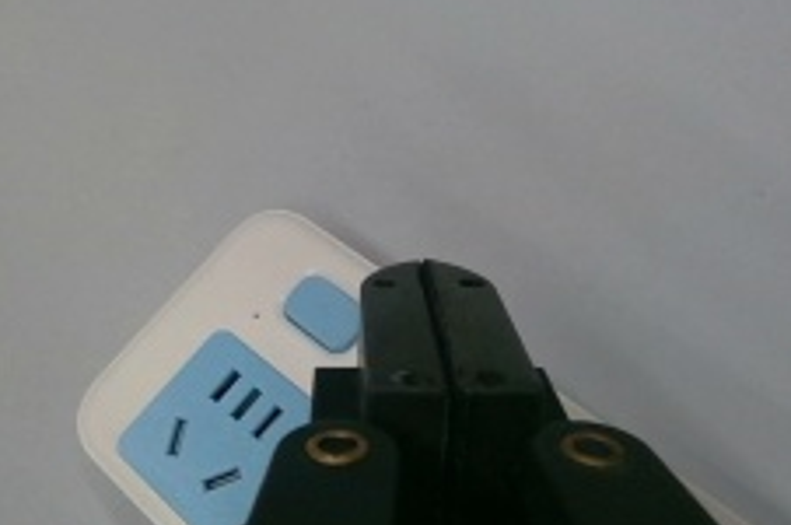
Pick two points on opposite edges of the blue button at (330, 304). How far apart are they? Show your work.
True span ~ 1.2 cm
Edge pixels: (309, 334), (342, 289)
Apparent span = sqrt((342 - 309)**2 + (334 - 289)**2) = 56 px
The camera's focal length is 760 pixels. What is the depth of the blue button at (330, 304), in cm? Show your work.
Distance from the camera = focal length * true span / apparent span = 760 * 1.2 / 56 = 16.3 cm
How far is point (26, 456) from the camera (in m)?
0.20
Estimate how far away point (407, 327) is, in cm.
9.0
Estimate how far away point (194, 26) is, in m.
0.25
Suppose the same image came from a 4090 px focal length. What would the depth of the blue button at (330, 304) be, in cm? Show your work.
Distance from the camera = focal length * true span / apparent span = 4090 * 1.2 / 56 = 87.6 cm
